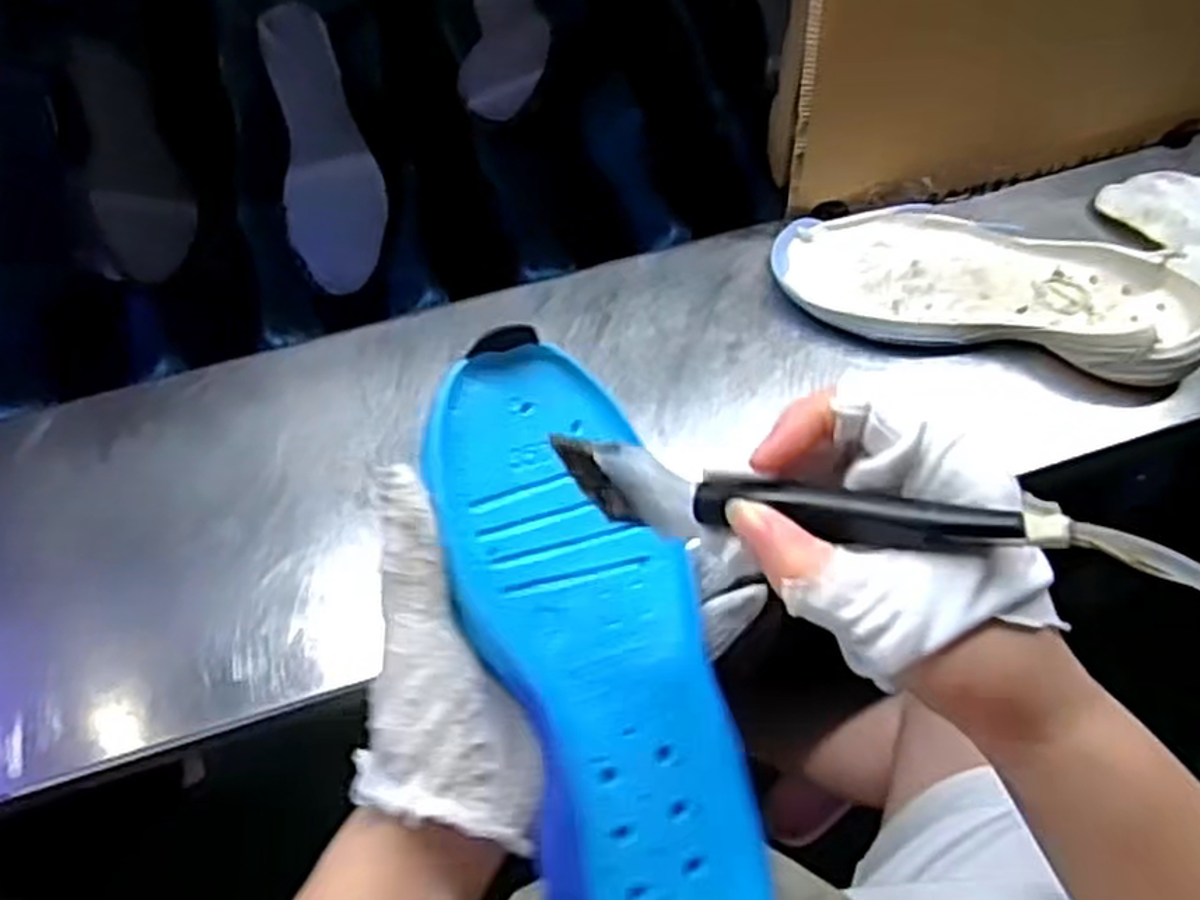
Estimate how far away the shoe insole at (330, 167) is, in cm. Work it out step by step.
Edges: (303, 3), (348, 296)
Actual size ≈ 22.5 cm
Apparent size = √((348 - 303)² + (296 - 3)²) = 296 px
Focal length ≈ 980 px
Distance = focal length · actual size / apparent size = 980 · 22.5 / 296 = 74.5 cm
